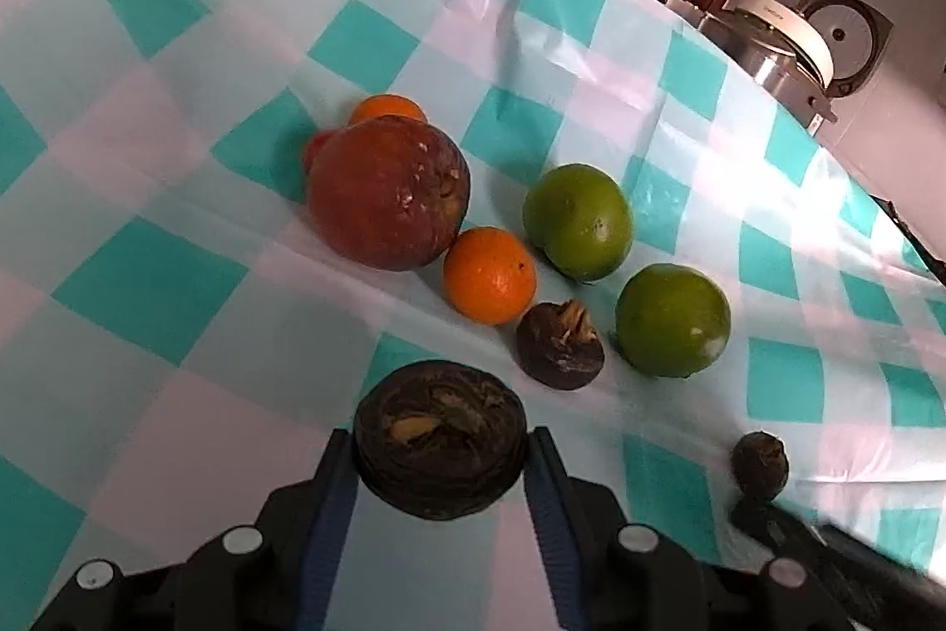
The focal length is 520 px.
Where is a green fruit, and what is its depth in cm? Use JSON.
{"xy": [577, 214], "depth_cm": 25.9}
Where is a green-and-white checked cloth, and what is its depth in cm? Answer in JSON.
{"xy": [69, 323], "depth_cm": 13.4}
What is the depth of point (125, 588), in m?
0.062
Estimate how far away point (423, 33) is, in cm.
30.3
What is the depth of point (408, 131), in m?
0.187
